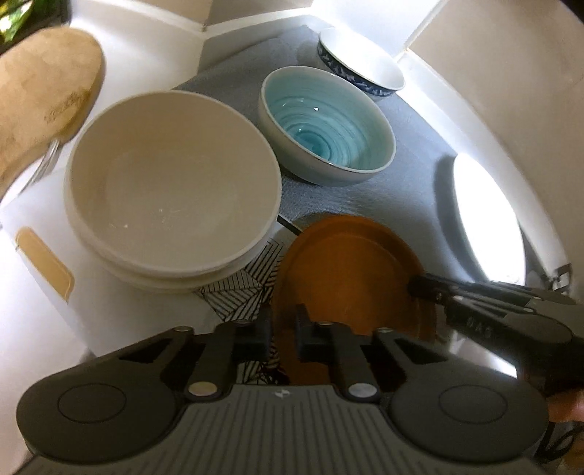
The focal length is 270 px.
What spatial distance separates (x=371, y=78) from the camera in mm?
283

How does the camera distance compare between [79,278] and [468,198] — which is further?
[468,198]

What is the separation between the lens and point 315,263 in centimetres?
17.7

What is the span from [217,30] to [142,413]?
0.915 feet

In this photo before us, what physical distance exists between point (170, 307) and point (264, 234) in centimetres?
7.2

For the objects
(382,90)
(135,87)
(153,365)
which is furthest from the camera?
(382,90)

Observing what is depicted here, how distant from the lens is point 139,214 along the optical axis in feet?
0.45

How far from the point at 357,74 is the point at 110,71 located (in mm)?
248

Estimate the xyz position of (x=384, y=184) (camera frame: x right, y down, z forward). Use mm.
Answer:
(99, -59, 252)

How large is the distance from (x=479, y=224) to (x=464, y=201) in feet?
0.14

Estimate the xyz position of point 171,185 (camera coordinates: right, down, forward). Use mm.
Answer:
(-67, -35, 148)

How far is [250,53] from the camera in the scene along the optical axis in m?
0.23

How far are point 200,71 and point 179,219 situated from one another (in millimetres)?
163

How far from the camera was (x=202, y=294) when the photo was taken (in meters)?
0.15

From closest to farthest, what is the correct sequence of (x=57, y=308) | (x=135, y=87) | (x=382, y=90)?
1. (x=57, y=308)
2. (x=135, y=87)
3. (x=382, y=90)

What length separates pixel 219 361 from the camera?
0.07 m

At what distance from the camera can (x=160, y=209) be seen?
0.471 ft

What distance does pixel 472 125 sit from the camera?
393 mm

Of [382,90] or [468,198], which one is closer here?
[382,90]

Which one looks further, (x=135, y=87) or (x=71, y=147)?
(x=135, y=87)

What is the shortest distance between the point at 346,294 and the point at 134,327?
0.451 feet

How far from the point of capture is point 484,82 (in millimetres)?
324

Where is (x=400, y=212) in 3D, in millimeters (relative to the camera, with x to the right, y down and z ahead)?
(114, -31, 247)
